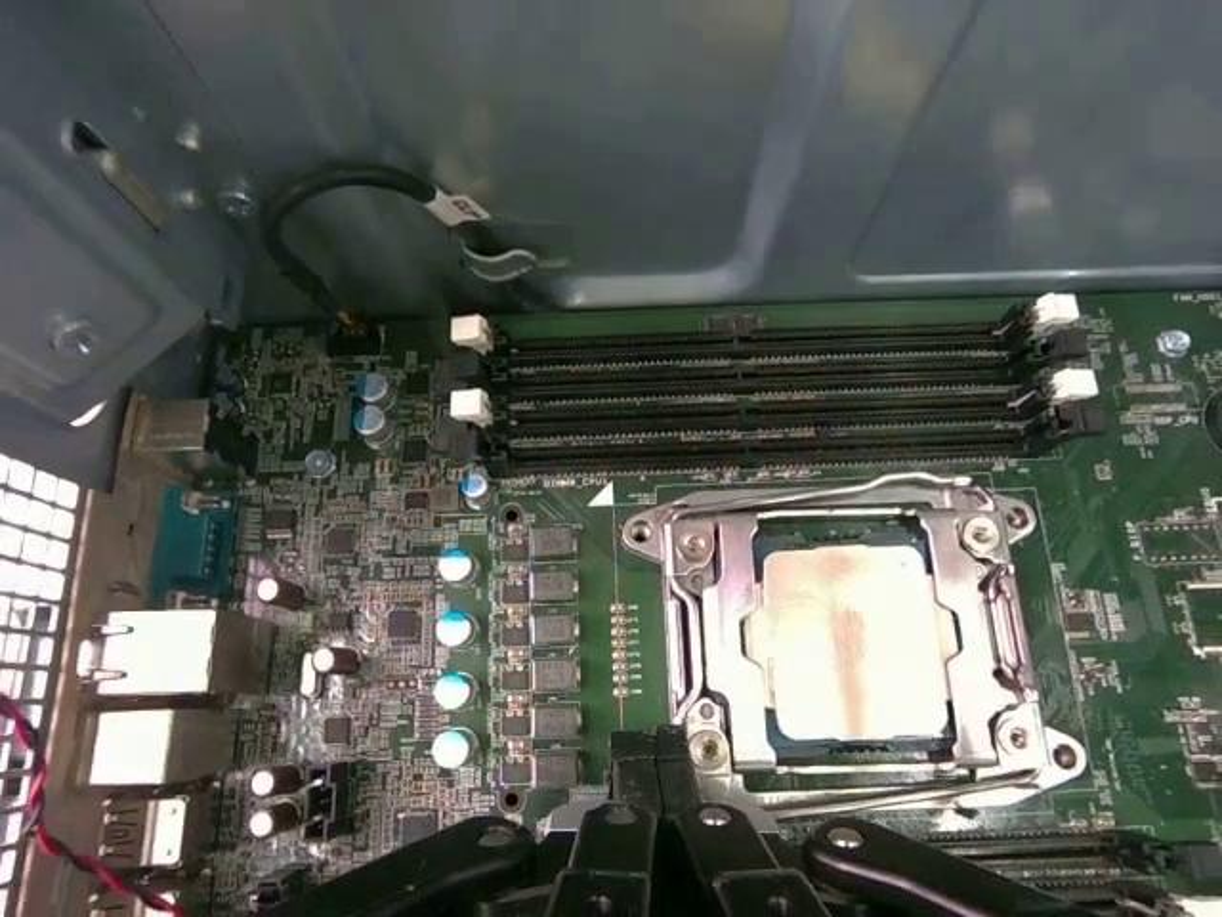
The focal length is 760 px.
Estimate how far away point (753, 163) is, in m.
0.159
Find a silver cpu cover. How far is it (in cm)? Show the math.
Pixel: (854, 660)
Edge pixels: (668, 664), (1024, 633)
Apparent size = sqrt((1024 - 668)**2 + (664 - 633)**2) = 357 px
Actual size ~ 8.3 cm
Distance from the camera = focal length * actual size / apparent size = 760 * 8.3 / 357 = 17.7 cm
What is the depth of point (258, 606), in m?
0.183
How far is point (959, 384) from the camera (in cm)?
19.7
